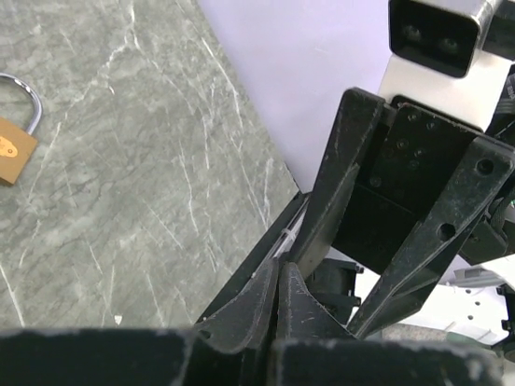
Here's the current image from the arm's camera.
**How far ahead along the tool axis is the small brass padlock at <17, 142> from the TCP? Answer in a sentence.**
Ignoring sideways offset, the small brass padlock at <17, 142> is ahead of the fingertips along the gripper's axis by 17.6cm.

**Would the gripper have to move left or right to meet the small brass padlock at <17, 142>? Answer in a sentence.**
The side of the gripper that the small brass padlock at <17, 142> is on is the left.

